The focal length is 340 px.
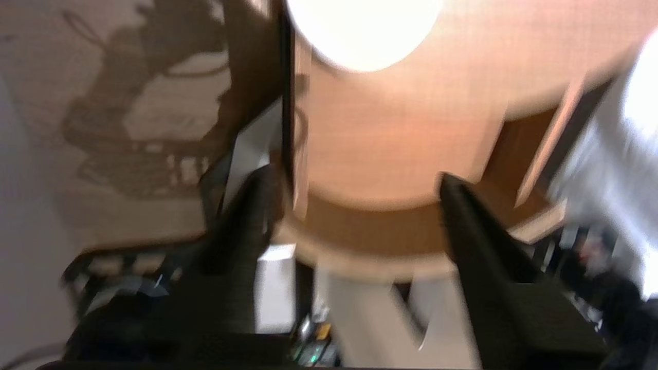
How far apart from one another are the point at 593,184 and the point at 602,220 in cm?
7.0

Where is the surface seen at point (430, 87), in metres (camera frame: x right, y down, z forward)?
(0.080, -0.084, 0.274)

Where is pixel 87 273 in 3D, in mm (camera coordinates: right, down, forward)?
(-314, 107, 429)

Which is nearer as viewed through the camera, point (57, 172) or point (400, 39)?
point (400, 39)

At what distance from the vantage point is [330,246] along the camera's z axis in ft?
1.15

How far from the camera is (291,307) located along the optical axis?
490 millimetres

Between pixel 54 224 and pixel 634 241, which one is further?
pixel 634 241

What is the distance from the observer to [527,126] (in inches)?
15.33

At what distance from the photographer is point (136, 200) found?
0.43 metres

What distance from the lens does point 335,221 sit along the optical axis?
1.296 feet

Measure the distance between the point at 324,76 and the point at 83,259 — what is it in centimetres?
38.4

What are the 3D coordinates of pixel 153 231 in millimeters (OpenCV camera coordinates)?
(-242, 56, 456)

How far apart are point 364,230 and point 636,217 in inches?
20.75

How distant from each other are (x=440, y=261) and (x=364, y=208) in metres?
0.12

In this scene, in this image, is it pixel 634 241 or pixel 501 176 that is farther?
pixel 634 241

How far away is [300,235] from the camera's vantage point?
13.00 inches

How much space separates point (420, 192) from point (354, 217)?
10.9 centimetres

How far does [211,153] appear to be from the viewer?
443mm

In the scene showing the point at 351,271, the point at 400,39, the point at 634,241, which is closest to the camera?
the point at 400,39

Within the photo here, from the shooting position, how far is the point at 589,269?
0.60m

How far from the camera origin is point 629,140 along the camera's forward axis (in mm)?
585

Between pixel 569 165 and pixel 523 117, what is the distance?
354 mm

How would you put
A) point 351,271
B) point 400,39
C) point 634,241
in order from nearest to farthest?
1. point 400,39
2. point 351,271
3. point 634,241
